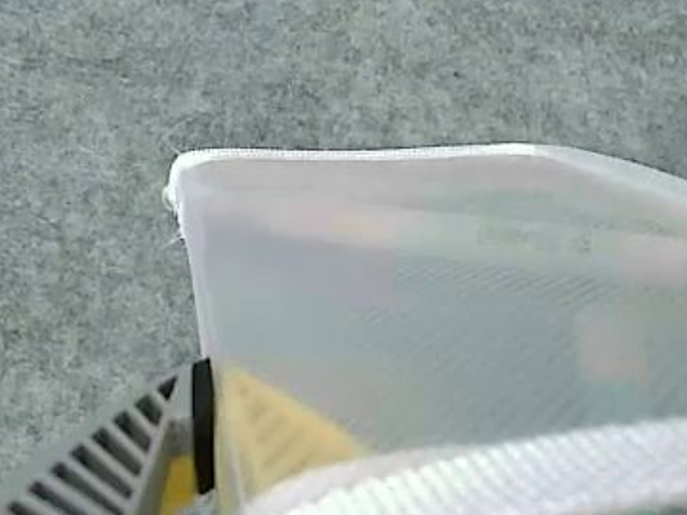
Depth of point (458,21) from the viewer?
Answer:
Roughly 306 millimetres
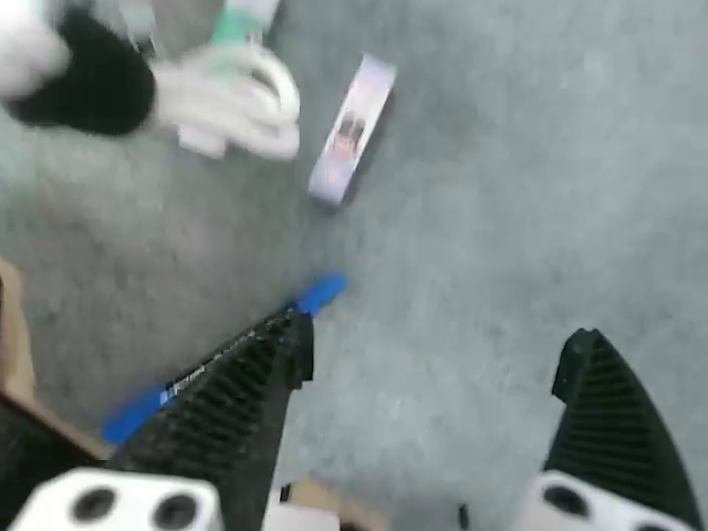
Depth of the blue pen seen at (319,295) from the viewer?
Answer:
Roughly 236 millimetres
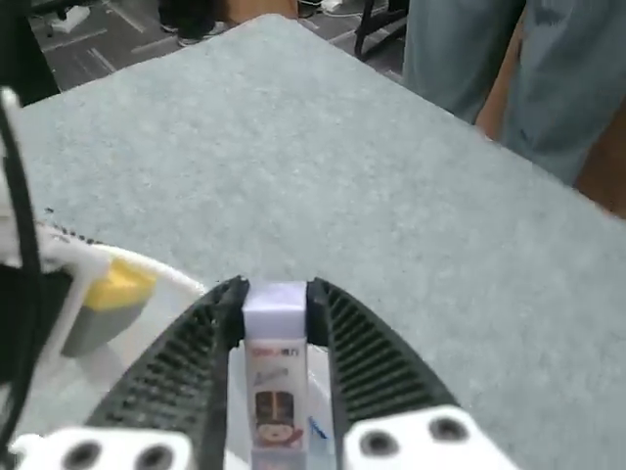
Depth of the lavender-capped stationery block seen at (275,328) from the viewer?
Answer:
Roughly 124 millimetres
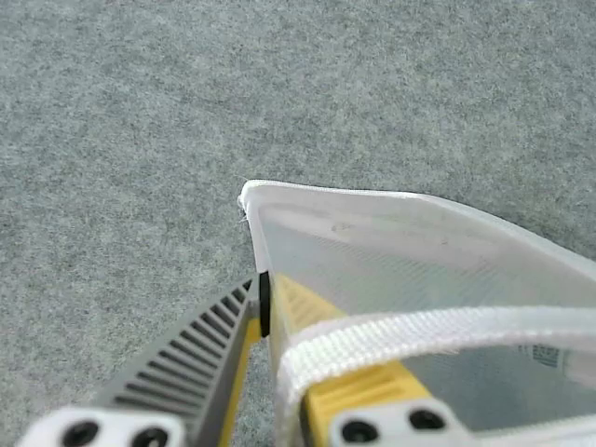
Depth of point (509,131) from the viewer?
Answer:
Roughly 320 millimetres
